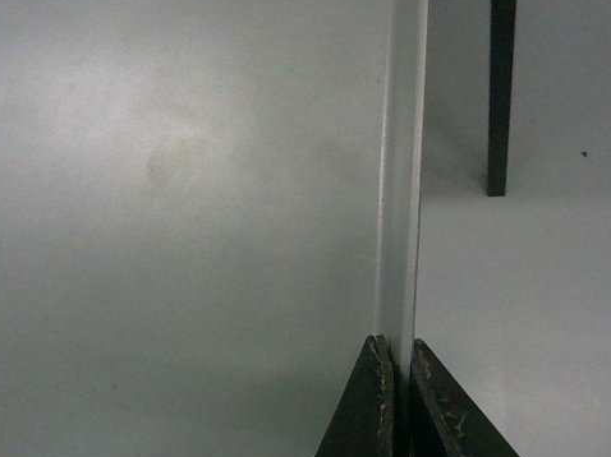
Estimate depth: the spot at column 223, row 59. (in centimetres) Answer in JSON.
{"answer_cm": 12.4}
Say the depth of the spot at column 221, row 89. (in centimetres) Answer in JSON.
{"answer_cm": 12.3}
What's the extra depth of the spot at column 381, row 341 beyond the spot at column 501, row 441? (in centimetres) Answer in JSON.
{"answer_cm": 2.2}
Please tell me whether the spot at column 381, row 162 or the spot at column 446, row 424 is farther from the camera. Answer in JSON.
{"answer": "spot at column 381, row 162"}
